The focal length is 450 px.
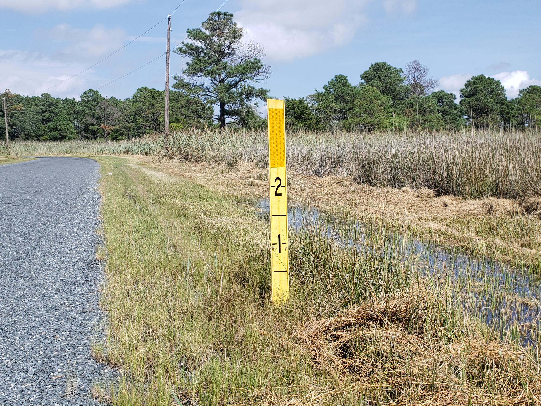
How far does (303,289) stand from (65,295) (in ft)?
6.82

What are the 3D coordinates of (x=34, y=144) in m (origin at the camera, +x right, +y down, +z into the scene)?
(-29.39, -7.30, 59.83)

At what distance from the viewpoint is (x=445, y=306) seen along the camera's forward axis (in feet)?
10.4

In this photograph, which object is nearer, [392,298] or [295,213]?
[392,298]

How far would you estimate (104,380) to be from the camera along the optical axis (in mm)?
2691

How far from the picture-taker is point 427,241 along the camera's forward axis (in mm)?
6232

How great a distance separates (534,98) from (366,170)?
191 ft

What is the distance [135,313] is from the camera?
11.6ft

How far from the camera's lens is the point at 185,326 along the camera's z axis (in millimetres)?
3266

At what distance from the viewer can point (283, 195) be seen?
3.50 meters

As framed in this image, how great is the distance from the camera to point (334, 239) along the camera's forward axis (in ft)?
16.0

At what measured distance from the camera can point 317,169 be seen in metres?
16.6

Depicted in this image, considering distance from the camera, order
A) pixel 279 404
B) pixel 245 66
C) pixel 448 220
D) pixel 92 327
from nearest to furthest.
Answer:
pixel 279 404 → pixel 92 327 → pixel 448 220 → pixel 245 66

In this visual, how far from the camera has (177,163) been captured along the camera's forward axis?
80.4ft

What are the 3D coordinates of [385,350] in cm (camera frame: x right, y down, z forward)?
(71, 91, 275)

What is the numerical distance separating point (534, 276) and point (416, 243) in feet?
5.88

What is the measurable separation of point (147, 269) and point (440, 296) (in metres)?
2.88

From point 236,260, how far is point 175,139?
22905 mm

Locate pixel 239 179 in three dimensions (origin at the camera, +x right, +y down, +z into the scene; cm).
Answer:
(-100, -77, 1522)

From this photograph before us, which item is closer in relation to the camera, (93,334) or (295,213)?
(93,334)

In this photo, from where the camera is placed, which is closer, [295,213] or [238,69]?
[295,213]

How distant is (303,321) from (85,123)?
83400 millimetres

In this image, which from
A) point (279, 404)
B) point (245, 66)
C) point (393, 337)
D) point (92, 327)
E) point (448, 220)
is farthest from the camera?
point (245, 66)
